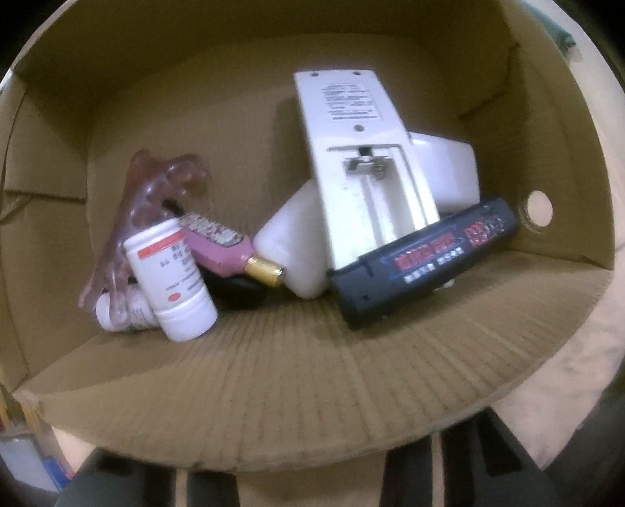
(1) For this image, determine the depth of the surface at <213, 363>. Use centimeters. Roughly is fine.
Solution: 7
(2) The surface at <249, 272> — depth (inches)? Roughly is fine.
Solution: 4
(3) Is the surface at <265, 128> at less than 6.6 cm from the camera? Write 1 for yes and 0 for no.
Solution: 0
